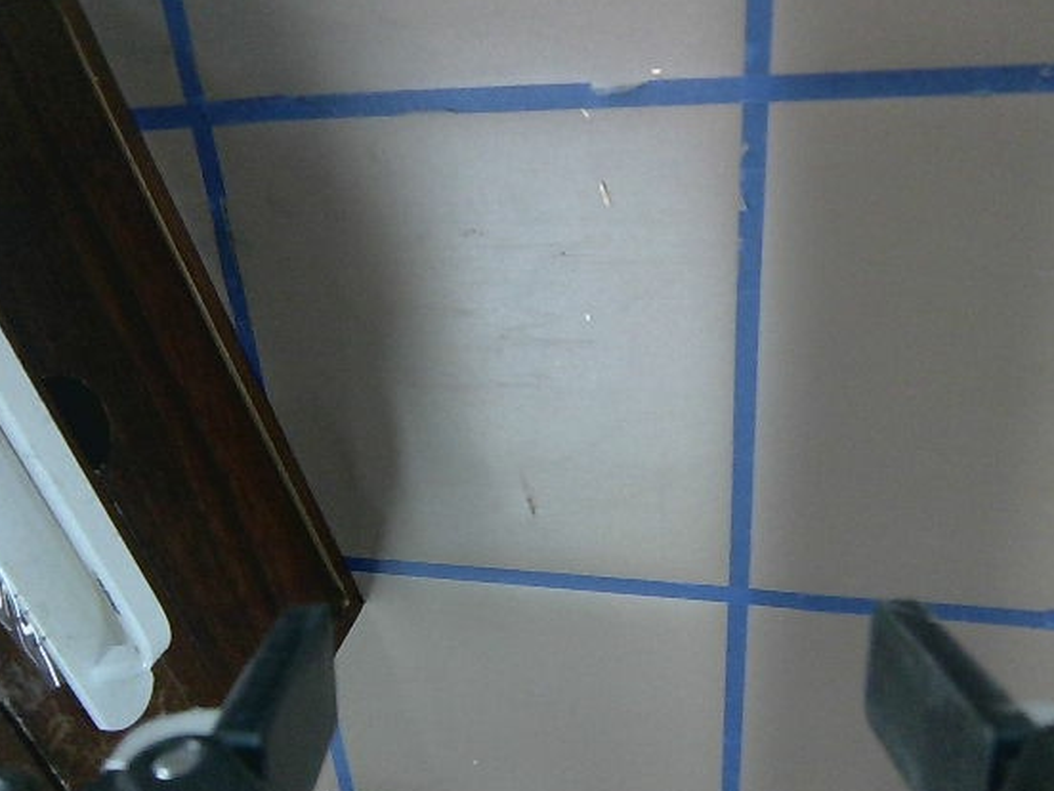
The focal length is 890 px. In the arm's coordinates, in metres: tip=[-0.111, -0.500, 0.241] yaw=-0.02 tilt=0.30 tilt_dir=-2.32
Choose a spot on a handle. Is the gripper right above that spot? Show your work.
Handle: at (23, 505)
Spot straight below the gripper: (690, 260)
Offset right in the image ~ -0.196 m
Offset up in the image ~ -0.042 m
Image right, in the arm's axes = (cos(yaw), sin(yaw)) = (cos(-0.02), sin(-0.02)) = (1.000, -0.020)
Image up, in the arm's axes = (-sin(yaw), cos(yaw)) = (0.020, 1.000)
Move = offset right * image right + offset up * image up = -0.196 * (1.000, -0.020) + (-0.042) * (0.020, 1.000) = (-0.197, -0.038) m
Target = tip + move = (-0.111, -0.500) + (-0.197, -0.038) = (-0.308, -0.538) m
Length of the move = sqrt((-0.197)**2 + (-0.038)**2) = 0.201 m
Lined up (within 0.02 m)? 0.201 >= 0.02, so no
